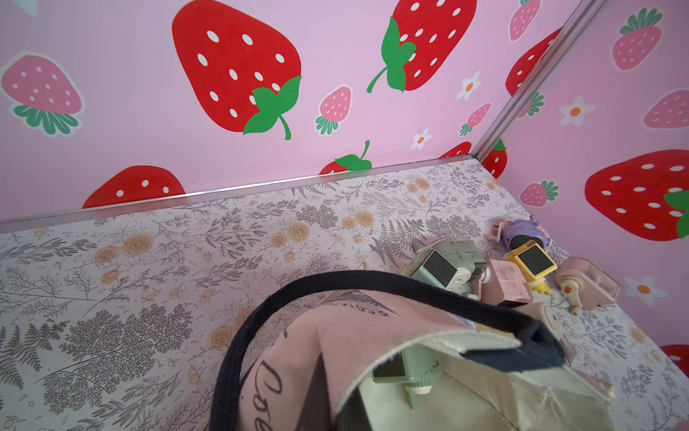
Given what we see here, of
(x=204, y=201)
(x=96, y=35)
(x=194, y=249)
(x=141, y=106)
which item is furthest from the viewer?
(x=204, y=201)

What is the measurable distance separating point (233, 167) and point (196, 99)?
0.12 metres

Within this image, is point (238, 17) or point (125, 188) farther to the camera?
point (125, 188)

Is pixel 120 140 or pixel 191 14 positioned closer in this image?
pixel 191 14

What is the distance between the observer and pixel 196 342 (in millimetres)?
322

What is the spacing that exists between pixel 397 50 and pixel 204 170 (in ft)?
1.29

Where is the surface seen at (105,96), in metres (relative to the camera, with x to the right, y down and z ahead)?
(-0.287, -0.148, 0.299)

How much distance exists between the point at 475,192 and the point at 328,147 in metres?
0.40

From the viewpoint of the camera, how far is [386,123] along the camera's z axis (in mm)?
523

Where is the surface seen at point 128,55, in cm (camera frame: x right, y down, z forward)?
(-24.2, -18.3, 28.0)

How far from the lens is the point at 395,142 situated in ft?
1.89

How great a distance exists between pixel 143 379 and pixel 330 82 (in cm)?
47.3

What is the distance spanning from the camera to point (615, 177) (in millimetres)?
523

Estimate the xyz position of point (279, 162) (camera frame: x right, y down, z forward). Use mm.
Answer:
(-117, -112, 484)

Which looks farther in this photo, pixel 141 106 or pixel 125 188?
pixel 125 188

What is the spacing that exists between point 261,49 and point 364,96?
0.20m

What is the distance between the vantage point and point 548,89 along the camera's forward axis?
59.4cm

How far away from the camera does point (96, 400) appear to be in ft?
0.89

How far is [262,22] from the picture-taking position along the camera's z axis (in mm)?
313

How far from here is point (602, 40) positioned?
49.8 cm

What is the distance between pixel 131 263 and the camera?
14.27 inches

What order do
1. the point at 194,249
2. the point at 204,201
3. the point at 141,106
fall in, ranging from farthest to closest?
the point at 204,201 > the point at 194,249 > the point at 141,106

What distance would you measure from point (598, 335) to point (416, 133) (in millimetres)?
514
